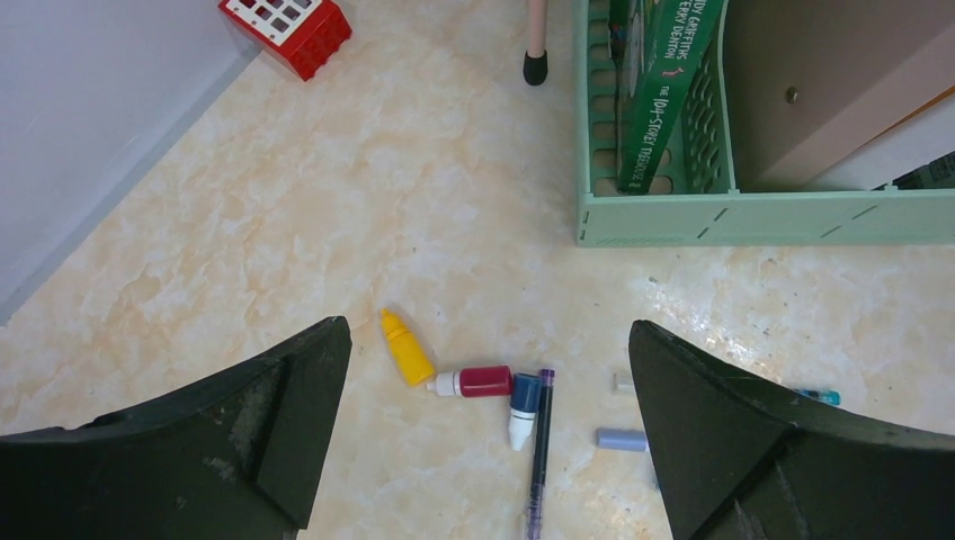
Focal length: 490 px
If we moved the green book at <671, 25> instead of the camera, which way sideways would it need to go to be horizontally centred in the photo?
Left

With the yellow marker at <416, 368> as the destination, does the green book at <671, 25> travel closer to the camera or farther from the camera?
Farther

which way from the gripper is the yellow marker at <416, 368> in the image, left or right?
Left

